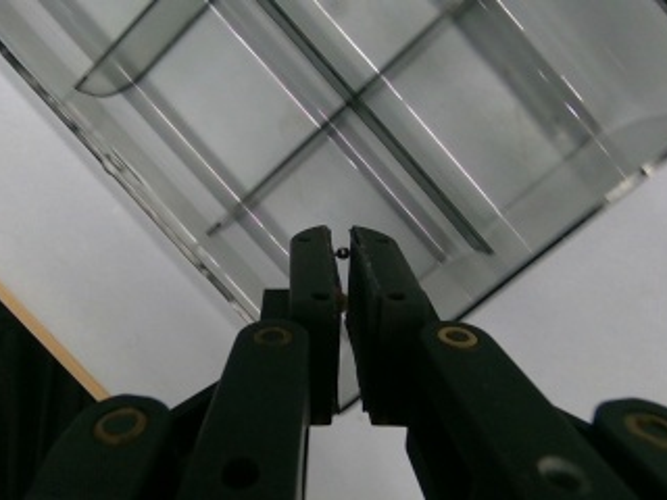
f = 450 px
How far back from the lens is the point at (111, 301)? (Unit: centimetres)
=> 16.3 centimetres
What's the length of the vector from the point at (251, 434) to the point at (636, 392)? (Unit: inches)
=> 6.6 inches
